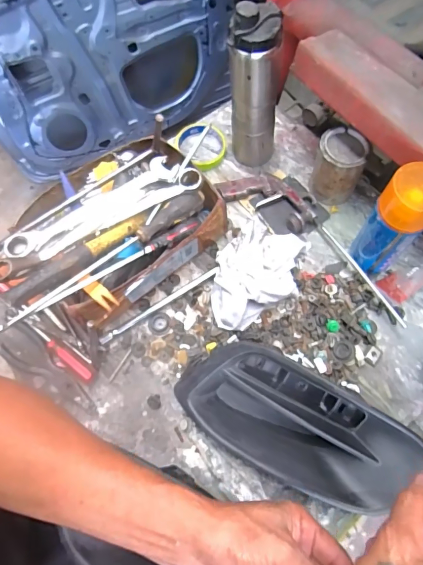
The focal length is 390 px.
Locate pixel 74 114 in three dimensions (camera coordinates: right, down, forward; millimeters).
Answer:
(-479, -589, 1380)

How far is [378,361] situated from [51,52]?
50.38 inches

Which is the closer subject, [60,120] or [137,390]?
[137,390]

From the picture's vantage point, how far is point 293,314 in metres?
0.57

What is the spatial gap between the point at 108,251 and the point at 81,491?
0.28 metres

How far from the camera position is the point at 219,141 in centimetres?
67.8

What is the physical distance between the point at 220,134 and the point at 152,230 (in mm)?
257

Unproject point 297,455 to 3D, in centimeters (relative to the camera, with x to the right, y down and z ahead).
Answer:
(10.8, 21.5, 49.4)

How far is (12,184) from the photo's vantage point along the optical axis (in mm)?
1572

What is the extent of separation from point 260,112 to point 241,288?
0.836 ft

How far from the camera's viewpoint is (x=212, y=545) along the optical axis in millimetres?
305

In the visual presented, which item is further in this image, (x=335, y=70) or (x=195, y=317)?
(x=195, y=317)

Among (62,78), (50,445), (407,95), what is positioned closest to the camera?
(50,445)

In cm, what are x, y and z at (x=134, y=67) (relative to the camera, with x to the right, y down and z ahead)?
(-26.9, -75.7, 136.5)

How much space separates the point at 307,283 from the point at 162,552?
15.14 inches

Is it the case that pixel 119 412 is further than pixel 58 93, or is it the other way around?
pixel 58 93

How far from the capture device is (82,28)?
3.933 ft

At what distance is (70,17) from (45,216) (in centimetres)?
97.9

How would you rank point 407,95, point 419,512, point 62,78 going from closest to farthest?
point 419,512, point 407,95, point 62,78

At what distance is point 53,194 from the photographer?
0.56 metres

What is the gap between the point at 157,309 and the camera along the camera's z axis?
0.58 m

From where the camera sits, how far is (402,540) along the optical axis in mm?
253

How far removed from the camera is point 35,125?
4.274 feet
